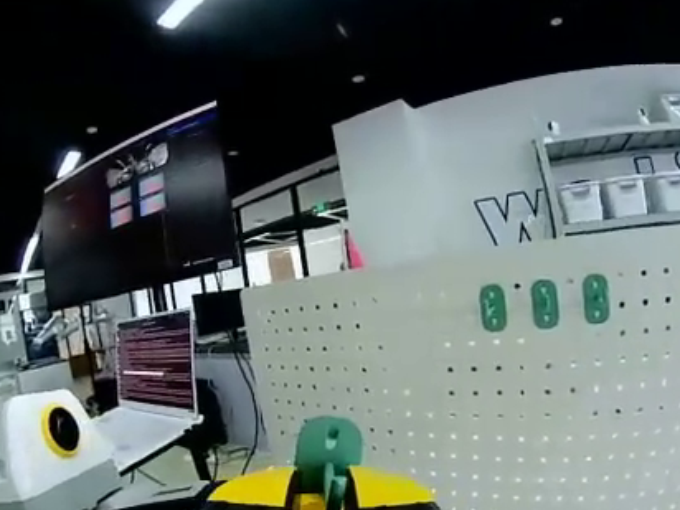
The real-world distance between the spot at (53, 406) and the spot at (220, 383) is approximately 105 inches.
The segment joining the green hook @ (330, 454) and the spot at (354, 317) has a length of 11 inches.
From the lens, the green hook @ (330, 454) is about 4 inches away.
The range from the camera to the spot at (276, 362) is 18 inches.
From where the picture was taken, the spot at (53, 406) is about 4 inches away.
